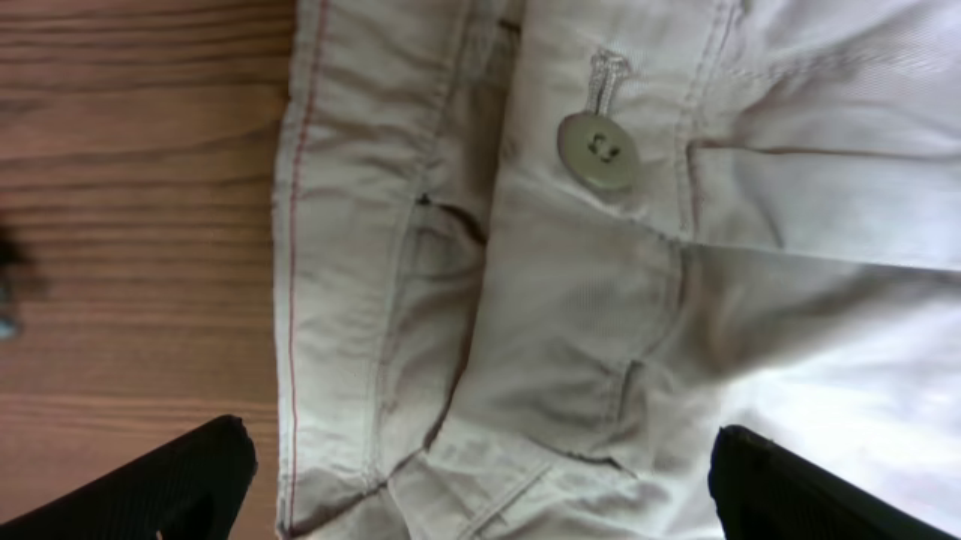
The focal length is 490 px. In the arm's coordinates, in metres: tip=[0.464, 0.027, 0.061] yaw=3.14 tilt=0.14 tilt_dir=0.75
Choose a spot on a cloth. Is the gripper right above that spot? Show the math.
Cloth: at (538, 324)
Where the gripper would land: (502, 274)
Error right in the picture: about 0.012 m
Error up in the picture: about -0.018 m
Picture right, in the arm's axes = (cos(yaw), sin(yaw)) = (cos(3.14), sin(3.14)) = (-1.000, 0.002)
Picture up, in the arm's axes = (-sin(yaw), cos(yaw)) = (-0.002, -1.000)
Move = error right * picture right + error up * picture up = 0.012 * (-1.000, 0.002) + (-0.018) * (-0.002, -1.000) = (-0.012, 0.018) m
Goal = tip + move = (0.464, 0.027) + (-0.012, 0.018) = (0.452, 0.045) m
Distance to move = sqrt((-0.012)^2 + 0.018^2) = 0.022 m
Lined up (within 0.02 m)? 0.022 >= 0.02, so no
